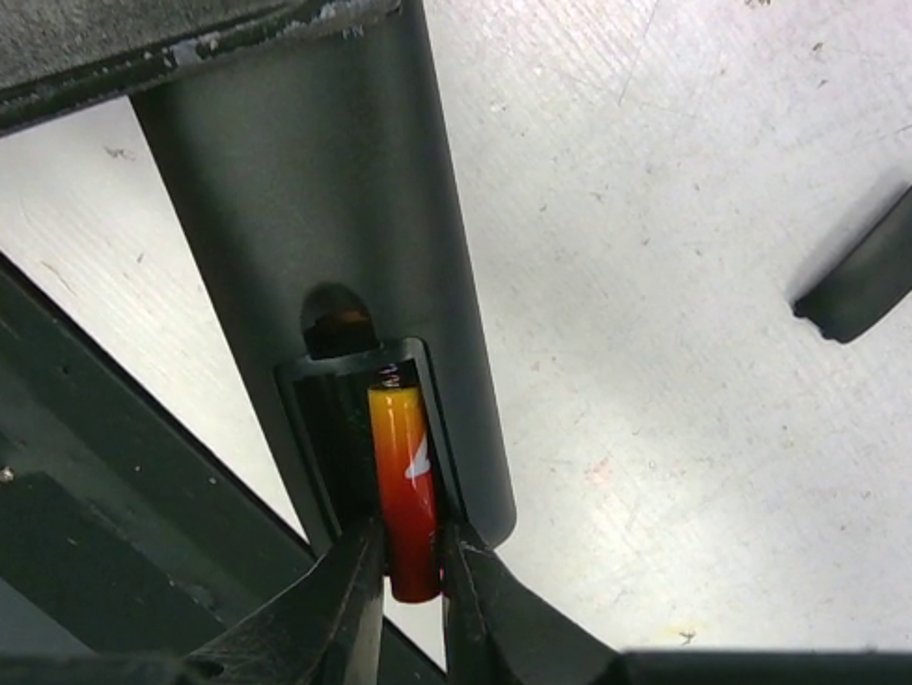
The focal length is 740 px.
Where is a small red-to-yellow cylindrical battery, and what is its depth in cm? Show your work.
Location: (403, 461)
Endpoints: (378, 496), (436, 490)
Size in pixels = √((436 − 378)² + (496 − 490)²) = 58 px
Real size ≈ 1.1 cm
Distance = focal length × real size ÷ size in pixels = 740 × 1.1 ÷ 58 = 14.0 cm
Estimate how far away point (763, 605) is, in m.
0.337
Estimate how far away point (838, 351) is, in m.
0.282
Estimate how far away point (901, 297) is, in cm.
26.0
